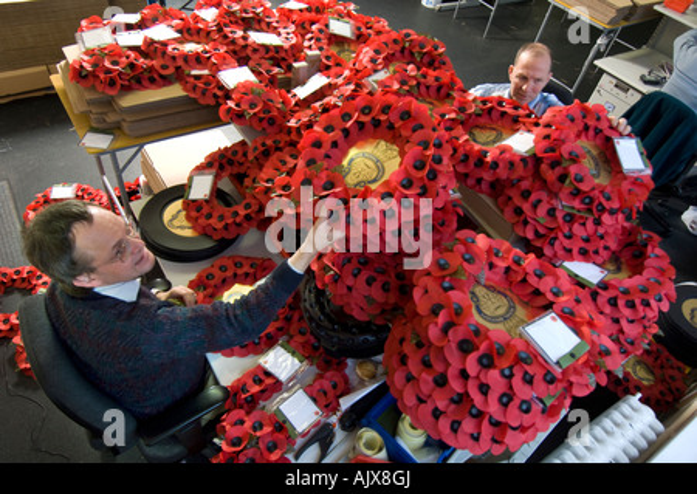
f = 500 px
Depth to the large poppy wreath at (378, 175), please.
It's 1.30m away.
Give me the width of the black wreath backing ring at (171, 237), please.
It's about 0.34m across.
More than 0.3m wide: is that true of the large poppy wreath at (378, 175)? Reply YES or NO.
YES
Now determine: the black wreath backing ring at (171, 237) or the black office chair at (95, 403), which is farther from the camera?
The black wreath backing ring is the more distant one.
